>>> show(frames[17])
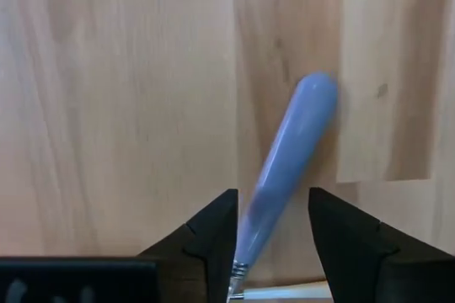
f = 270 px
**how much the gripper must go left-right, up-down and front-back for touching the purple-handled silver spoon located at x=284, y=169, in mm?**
Along the gripper's own axes, the purple-handled silver spoon located at x=284, y=169 is offset from the fingertips by 3 millimetres right, 10 millimetres up and 9 millimetres forward.

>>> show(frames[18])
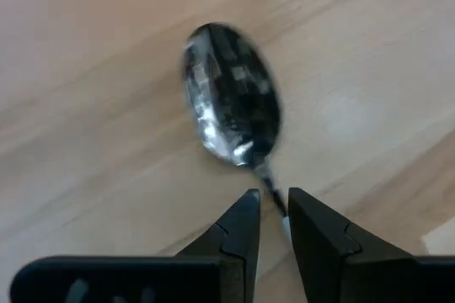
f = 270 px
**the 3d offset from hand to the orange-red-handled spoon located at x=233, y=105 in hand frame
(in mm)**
The move that takes the tool tip to the orange-red-handled spoon located at x=233, y=105, in its own frame, is 18 millimetres left, 36 millimetres up and 14 millimetres forward.

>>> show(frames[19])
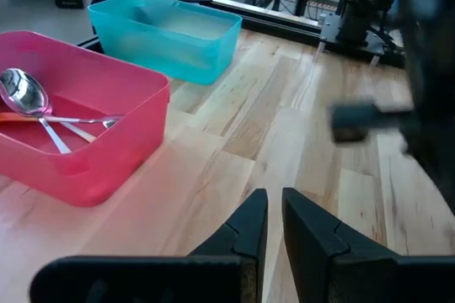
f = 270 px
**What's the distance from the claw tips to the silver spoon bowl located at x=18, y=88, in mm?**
The distance separating the silver spoon bowl located at x=18, y=88 from the fingertips is 287 millimetres.

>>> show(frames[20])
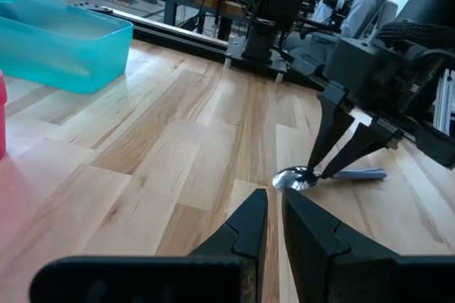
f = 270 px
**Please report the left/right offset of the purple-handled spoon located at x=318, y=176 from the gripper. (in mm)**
The left/right displacement of the purple-handled spoon located at x=318, y=176 relative to the tool tip is 61 millimetres right.

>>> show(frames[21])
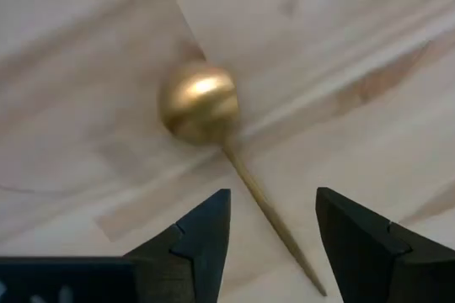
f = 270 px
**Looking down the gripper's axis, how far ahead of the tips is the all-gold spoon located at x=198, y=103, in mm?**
Along where the gripper points, the separation between its tips and the all-gold spoon located at x=198, y=103 is 48 millimetres.

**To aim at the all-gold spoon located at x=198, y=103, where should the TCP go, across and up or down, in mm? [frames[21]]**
Pointing the fingers straight at the all-gold spoon located at x=198, y=103 calls for a shift of 39 millimetres left and 31 millimetres up.

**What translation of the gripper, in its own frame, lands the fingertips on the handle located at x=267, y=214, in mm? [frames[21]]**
To bring the fingertips to the handle located at x=267, y=214, the gripper must move 0 millimetres left, 40 millimetres down and 55 millimetres forward.

